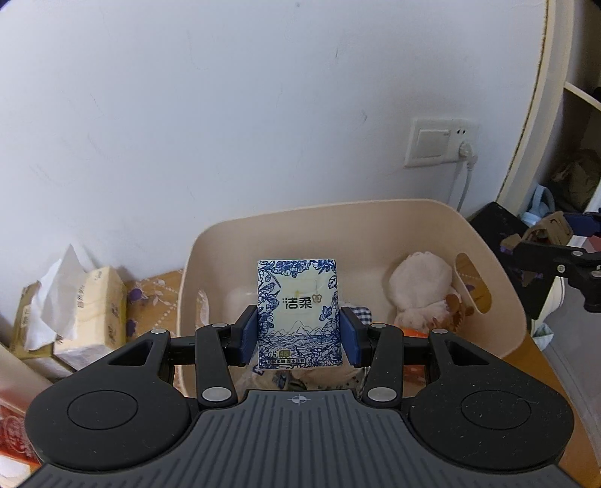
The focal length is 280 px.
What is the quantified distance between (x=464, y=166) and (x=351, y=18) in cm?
37.1

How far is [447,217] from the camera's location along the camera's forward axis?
298mm

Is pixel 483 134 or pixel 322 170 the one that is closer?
pixel 322 170

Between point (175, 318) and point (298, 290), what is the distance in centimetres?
25.7

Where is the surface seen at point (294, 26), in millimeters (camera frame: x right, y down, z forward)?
(-5, -229, 226)

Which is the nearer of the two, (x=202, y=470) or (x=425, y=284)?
(x=202, y=470)

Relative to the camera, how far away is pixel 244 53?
0.759 ft

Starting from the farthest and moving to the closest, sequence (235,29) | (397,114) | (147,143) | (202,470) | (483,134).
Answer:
(483,134) > (397,114) > (147,143) > (235,29) > (202,470)

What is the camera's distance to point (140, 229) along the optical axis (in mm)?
323

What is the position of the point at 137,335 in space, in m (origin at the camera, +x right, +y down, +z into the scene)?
(-0.211, 0.116, 0.310)

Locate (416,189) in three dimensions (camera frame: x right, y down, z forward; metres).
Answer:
(0.208, -0.103, 0.465)

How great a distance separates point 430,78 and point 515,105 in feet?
0.970

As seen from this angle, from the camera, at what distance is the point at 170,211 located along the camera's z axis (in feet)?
1.067

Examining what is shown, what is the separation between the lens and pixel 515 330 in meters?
0.191

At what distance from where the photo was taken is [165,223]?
1.091 feet

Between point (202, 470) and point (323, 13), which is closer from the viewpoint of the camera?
point (202, 470)

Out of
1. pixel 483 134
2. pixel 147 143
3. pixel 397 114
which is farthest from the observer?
pixel 483 134

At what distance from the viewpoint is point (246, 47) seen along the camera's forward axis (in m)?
0.227

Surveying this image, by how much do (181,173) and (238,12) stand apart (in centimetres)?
19.2

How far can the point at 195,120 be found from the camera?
0.863 feet

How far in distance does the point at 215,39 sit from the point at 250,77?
58 millimetres

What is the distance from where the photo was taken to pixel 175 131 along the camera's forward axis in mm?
263

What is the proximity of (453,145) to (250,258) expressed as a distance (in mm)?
391
